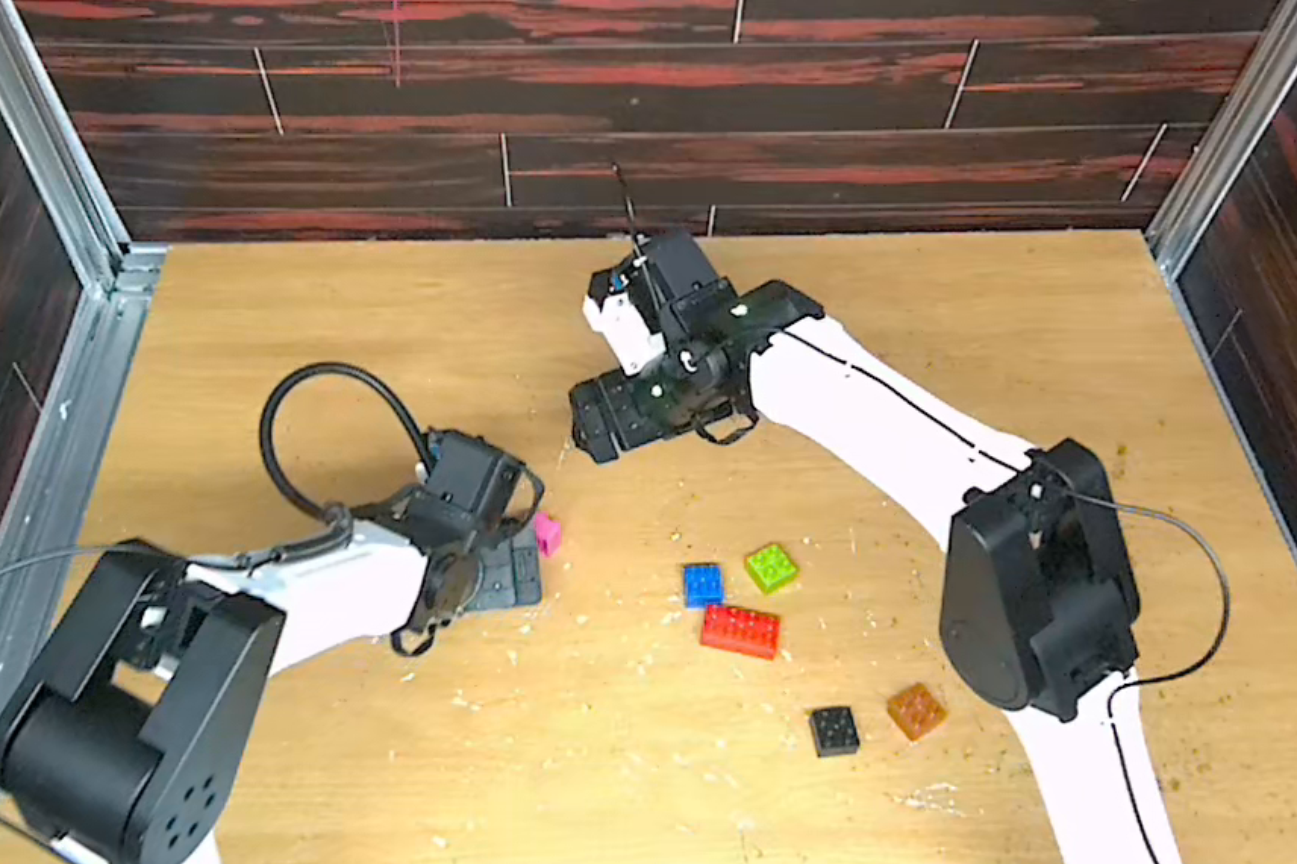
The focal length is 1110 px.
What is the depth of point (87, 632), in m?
0.504
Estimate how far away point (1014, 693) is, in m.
0.591
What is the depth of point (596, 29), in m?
1.027
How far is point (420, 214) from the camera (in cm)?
122.6
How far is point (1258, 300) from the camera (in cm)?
109.3
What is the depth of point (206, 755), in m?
0.489
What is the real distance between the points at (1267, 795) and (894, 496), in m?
0.493
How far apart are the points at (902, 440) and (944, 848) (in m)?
0.401
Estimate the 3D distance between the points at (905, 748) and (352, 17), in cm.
78.6
